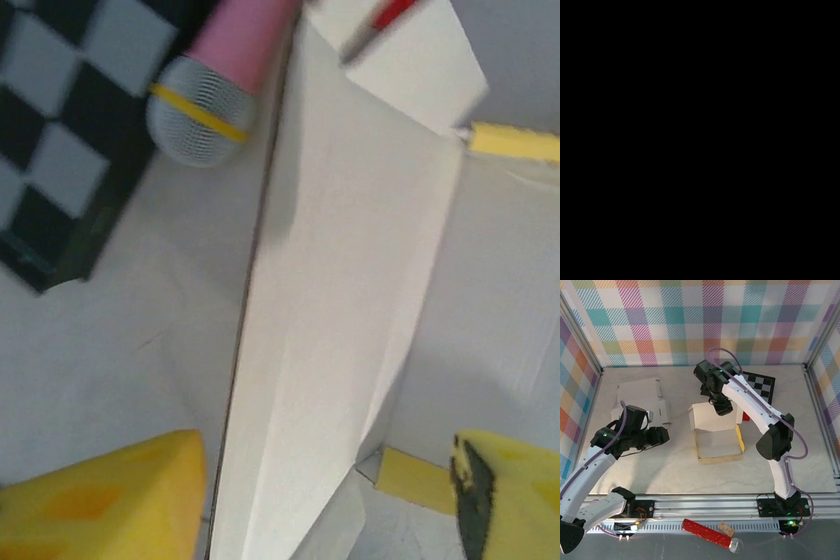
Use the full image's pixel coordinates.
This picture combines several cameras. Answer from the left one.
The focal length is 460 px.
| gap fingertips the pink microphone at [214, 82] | 0.193 m |
